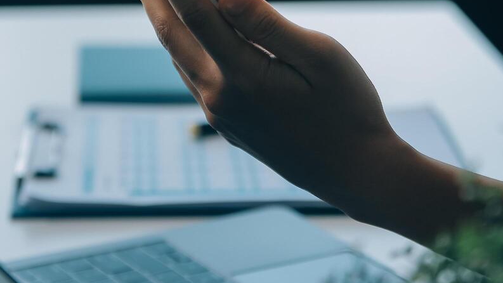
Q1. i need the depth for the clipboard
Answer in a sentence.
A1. The depth of the clipboard is 106.8 centimetres.

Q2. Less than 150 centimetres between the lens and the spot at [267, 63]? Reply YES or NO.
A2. YES.

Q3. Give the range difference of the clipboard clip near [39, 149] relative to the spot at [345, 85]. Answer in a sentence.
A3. The additional distance from the camera to the clipboard clip near [39, 149], beyond the spot at [345, 85], is 26.4 centimetres.

